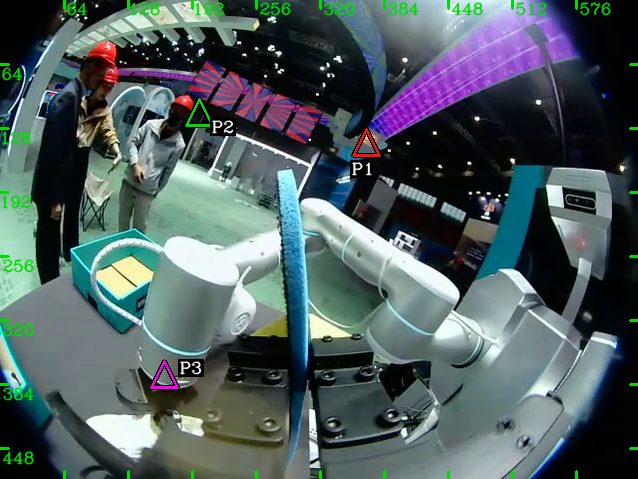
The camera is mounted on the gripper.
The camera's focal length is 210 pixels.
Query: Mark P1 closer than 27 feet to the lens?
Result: Yes.
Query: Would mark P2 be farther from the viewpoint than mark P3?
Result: Yes.
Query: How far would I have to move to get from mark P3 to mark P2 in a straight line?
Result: 25.7 feet.
